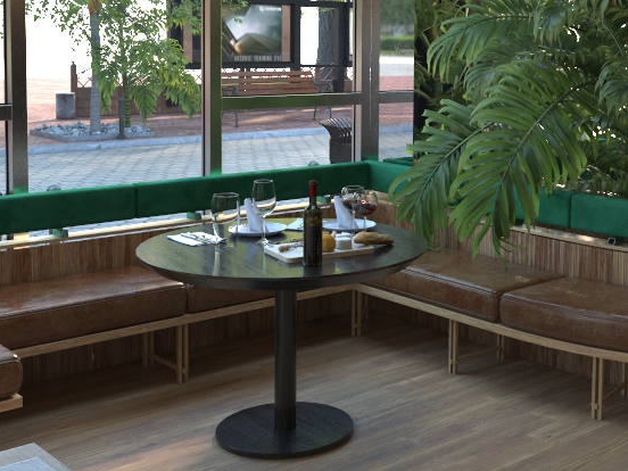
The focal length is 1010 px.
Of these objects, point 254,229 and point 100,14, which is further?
point 100,14

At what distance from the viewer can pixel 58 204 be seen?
4776 millimetres

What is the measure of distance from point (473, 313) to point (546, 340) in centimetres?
42

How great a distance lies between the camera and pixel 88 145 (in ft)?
16.5

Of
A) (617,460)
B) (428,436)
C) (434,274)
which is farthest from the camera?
(434,274)

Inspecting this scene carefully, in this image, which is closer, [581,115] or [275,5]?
[581,115]

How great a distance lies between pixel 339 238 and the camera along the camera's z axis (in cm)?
385

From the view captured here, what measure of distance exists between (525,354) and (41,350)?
85.4 inches

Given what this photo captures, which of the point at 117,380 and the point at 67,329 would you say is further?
the point at 117,380

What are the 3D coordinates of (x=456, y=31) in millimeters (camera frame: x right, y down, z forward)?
(743, -1080, 5274)

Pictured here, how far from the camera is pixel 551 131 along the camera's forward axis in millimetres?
4677

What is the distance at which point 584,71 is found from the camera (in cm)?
498

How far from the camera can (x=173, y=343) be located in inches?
206

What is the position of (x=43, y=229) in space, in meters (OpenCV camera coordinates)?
(-1.16, -0.04, 4.76)

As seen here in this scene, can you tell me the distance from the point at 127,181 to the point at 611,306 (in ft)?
8.01

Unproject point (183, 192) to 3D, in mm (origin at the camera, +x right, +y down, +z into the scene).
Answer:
(-621, -215, 5118)

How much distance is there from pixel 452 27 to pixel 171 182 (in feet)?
5.41

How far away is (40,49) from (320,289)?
5.60ft

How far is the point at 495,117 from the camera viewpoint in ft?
15.1

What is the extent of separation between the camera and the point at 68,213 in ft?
15.8

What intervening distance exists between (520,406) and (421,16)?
228cm

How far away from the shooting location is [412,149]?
5.24 meters

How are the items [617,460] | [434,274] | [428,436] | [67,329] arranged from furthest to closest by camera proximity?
[434,274]
[67,329]
[428,436]
[617,460]
